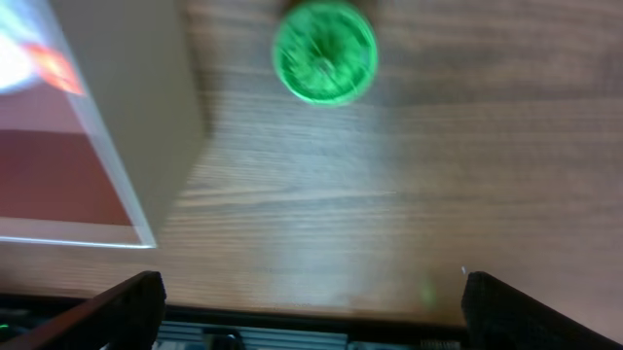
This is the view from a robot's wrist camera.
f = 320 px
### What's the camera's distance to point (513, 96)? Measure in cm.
~18.4cm

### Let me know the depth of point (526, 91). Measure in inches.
~7.1in

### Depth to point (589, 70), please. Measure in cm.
~17.1cm

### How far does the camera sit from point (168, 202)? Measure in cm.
~16.2cm

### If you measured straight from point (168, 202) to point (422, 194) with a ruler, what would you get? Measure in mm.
~176mm

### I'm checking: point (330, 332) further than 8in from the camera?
yes

